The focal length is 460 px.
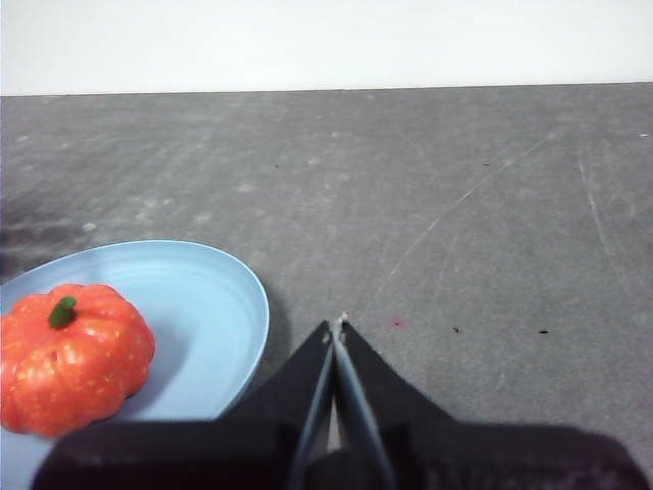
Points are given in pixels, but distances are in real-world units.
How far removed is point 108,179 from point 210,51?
1.054 feet

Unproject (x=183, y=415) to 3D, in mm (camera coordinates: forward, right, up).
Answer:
(244, -80, -91)

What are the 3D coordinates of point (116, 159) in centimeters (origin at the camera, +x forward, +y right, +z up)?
(53.2, -25.1, 9.7)

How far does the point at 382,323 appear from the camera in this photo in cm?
29.8

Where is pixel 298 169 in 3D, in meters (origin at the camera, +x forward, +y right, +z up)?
(0.489, -0.039, 0.079)

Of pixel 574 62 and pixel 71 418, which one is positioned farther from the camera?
pixel 574 62

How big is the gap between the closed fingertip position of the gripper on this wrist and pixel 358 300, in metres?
0.184

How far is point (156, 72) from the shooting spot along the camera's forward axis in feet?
2.422

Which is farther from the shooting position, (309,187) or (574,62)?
(574,62)

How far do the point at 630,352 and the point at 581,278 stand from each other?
0.068 metres

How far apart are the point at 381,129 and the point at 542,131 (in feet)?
0.613

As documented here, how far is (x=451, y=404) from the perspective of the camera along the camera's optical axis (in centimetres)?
24.6

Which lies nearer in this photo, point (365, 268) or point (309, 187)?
point (365, 268)

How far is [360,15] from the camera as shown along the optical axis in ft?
2.179

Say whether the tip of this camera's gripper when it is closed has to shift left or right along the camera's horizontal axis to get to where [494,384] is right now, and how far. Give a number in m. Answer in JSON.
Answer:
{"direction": "right", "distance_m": 0.088}

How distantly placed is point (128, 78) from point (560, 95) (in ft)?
2.155

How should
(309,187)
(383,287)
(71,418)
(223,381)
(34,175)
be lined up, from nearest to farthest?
(71,418), (223,381), (383,287), (309,187), (34,175)

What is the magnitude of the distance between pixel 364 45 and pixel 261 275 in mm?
476

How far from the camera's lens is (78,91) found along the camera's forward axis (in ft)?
2.513

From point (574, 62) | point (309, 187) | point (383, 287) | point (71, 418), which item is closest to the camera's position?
point (71, 418)

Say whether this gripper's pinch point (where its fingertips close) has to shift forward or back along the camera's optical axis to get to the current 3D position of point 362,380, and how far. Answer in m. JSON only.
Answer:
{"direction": "back", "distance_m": 0.041}

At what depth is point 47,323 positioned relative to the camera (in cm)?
22.9

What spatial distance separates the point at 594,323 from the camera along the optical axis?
0.938 feet

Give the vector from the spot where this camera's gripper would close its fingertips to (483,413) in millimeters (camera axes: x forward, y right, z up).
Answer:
(106, 77, -62)

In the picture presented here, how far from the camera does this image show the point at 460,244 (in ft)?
1.188

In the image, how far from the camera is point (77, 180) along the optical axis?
492mm

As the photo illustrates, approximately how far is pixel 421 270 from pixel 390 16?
1.547 ft
